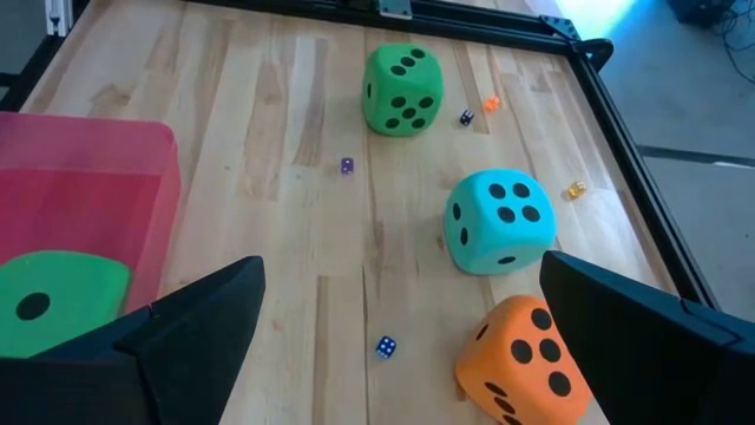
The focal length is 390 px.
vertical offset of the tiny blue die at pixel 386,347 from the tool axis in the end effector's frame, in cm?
Down 17 centimetres
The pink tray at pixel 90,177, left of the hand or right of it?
Left
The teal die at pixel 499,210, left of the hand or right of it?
Right
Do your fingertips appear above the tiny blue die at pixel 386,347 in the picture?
Yes
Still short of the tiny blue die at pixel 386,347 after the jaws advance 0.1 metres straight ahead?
Yes
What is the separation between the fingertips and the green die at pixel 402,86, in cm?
34 centimetres
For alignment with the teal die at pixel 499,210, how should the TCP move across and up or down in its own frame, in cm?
Right 10 centimetres / down 6 centimetres
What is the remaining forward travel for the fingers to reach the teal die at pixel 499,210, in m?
0.23 metres
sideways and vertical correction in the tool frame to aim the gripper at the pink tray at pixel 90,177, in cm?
Left 29 centimetres / down 4 centimetres
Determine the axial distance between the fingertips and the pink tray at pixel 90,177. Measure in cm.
26 centimetres
